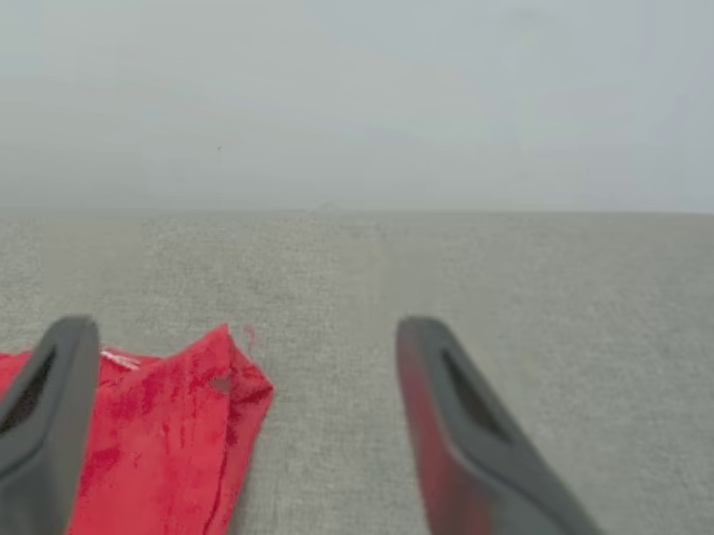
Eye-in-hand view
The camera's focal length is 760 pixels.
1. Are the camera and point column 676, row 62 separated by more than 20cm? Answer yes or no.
yes
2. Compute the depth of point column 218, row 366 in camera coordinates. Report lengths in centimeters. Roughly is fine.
approx. 28cm
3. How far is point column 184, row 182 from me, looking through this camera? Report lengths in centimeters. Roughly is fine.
approx. 64cm
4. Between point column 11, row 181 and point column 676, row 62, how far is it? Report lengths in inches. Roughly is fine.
approx. 21in
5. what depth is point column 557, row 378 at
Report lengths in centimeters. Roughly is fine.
approx. 33cm
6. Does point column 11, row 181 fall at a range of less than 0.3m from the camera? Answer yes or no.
no
